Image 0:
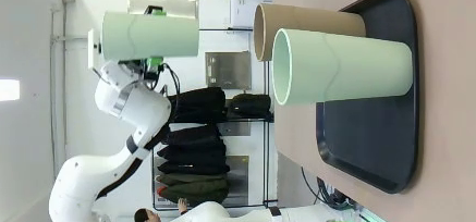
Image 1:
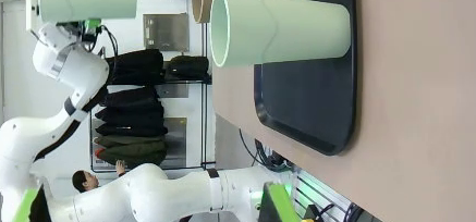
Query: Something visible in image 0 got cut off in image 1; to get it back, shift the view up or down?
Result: up
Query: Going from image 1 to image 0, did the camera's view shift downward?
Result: no
